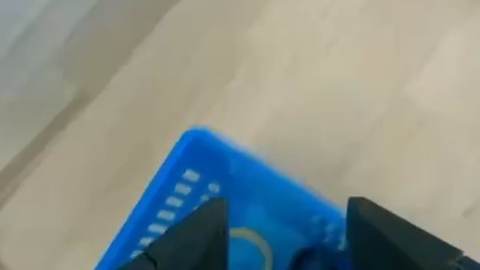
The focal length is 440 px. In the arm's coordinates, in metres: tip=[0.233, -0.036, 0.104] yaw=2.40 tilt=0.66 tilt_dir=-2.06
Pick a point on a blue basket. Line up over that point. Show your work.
Blue basket: pixel (201, 164)
Spot straight below the gripper: (310, 242)
Error right in the picture ~ -0.045 m
Error up in the picture ~ 0.033 m
Picture right, in the arm's axes = (cos(yaw), sin(yaw)) = (cos(2.40), sin(2.40)) = (-0.737, 0.675)
Picture up, in the arm's axes = (-sin(yaw), cos(yaw)) = (-0.675, -0.737)
Move = error right * picture right + error up * picture up = -0.045 * (-0.737, 0.675) + 0.033 * (-0.675, -0.737) = (0.011, -0.055) m
Goal = tip + move = (0.233, -0.036) + (0.011, -0.055) = (0.244, -0.091) m
Distance to move = sqrt(0.011**2 + (-0.055)**2) = 0.056 m
Lined up before moving (within 0.02 m)? 0.056 >= 0.02, so no
